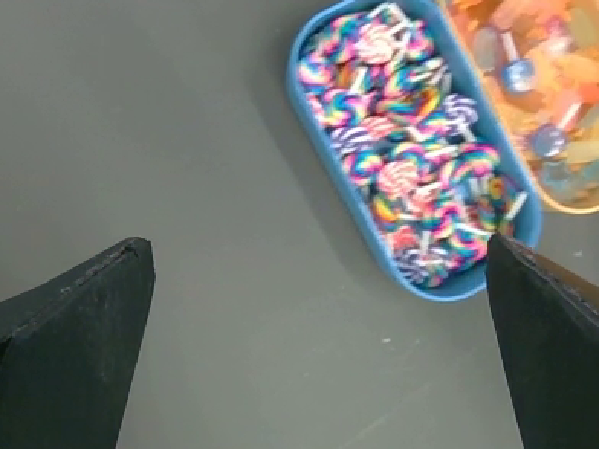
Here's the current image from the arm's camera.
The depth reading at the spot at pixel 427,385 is 40 centimeters.
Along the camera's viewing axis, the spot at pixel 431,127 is 37 centimeters out.
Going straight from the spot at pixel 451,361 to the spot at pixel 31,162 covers 30 centimeters.
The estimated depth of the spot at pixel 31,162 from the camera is 36 centimeters.
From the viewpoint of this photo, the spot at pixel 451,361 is 40 centimeters away.
